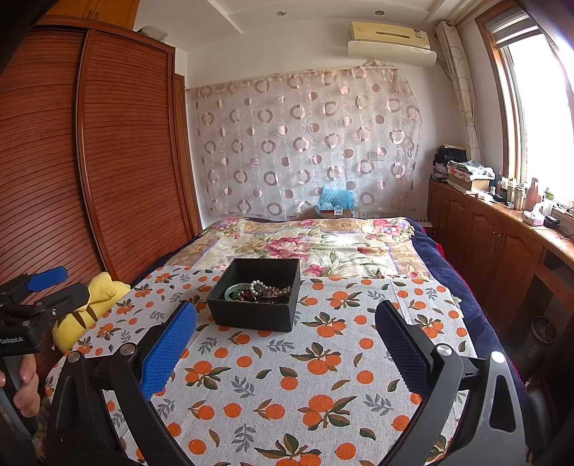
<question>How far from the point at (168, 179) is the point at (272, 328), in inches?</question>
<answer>49.0 in</answer>
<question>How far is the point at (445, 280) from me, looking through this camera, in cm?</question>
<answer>76.6 cm</answer>
